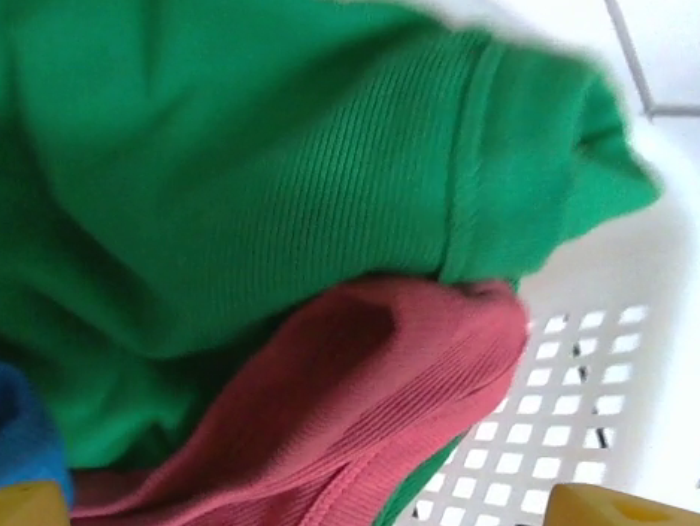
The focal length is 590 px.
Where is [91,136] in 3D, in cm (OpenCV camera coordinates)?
(-6.1, -3.0, 13.6)

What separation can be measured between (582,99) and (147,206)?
0.096 metres

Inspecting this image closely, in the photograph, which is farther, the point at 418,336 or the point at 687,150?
the point at 687,150

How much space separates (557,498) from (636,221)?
0.123 meters

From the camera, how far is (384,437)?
0.144 metres

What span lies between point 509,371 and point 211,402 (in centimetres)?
8.1

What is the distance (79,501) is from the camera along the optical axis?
0.516 feet

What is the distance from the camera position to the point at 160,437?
16.7 centimetres

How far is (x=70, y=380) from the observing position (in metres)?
0.150

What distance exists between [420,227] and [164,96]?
0.224ft

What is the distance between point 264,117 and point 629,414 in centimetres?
12.1

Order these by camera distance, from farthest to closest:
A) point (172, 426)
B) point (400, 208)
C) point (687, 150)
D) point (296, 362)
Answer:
point (687, 150) → point (172, 426) → point (296, 362) → point (400, 208)

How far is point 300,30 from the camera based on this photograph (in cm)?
14.3

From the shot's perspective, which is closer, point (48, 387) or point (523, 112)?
point (523, 112)

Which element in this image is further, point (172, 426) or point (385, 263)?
point (172, 426)

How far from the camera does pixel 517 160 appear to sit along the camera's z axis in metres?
0.122

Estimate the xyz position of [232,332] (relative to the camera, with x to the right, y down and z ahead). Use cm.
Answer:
(-2.8, 1.7, 14.0)

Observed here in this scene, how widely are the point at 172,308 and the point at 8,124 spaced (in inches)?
2.44

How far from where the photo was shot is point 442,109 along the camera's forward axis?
0.405 ft

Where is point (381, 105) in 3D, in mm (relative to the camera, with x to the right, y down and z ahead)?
(6, -33, 126)

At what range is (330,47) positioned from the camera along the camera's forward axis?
145mm

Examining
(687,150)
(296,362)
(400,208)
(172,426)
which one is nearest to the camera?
(400,208)

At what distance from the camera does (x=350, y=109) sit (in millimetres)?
128
